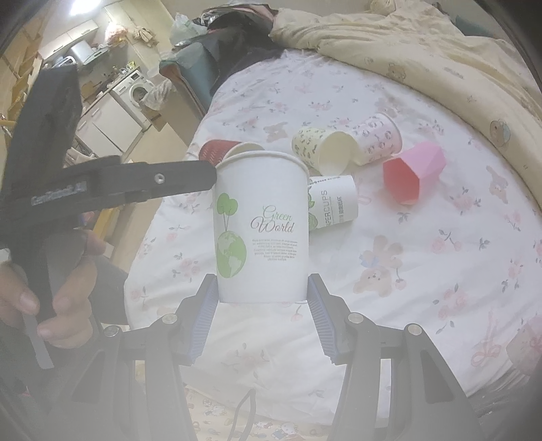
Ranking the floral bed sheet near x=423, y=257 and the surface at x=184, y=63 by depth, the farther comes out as the surface at x=184, y=63.
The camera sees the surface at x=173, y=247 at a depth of 303 mm.
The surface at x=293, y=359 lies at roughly 176 mm from the camera.
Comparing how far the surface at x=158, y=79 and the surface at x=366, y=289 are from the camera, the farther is the surface at x=158, y=79.
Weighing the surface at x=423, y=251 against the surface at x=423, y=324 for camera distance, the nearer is the surface at x=423, y=324.
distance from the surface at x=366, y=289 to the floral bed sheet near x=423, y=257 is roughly 81 mm
